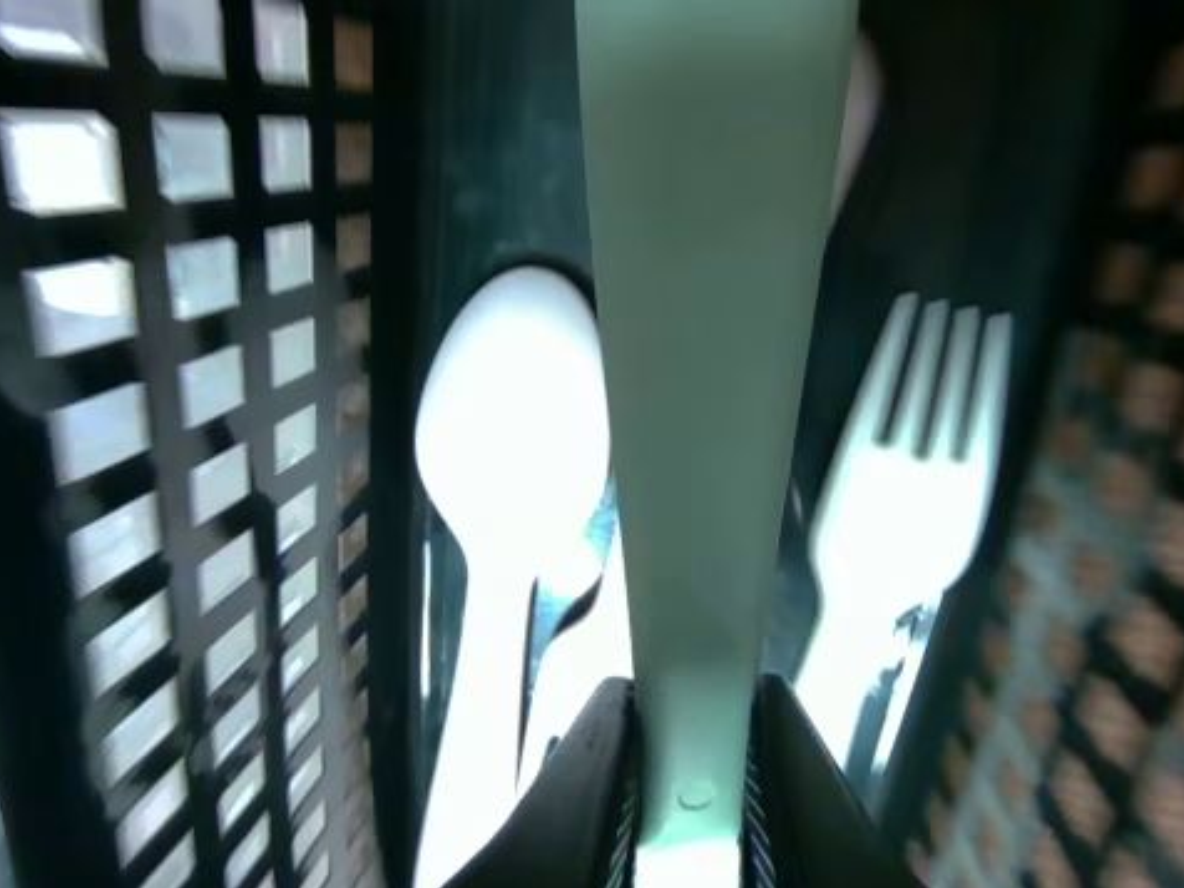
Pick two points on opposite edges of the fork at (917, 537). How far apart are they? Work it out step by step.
Actual size ~ 2.7 cm
Opposite edges: (819, 511), (975, 553)
Size in pixels = sqrt((975 - 819)**2 + (553 - 511)**2) = 162 px
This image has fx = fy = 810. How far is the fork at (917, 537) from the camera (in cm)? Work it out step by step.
Distance from the camera = focal length * actual size / size in pixels = 810 * 2.7 / 162 = 13.5 cm
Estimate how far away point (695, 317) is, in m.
0.069
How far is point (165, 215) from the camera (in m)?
0.080
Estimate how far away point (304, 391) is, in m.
0.111
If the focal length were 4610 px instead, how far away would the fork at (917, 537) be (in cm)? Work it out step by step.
Distance from the camera = focal length * actual size / size in pixels = 4610 * 2.7 / 162 = 76.8 cm
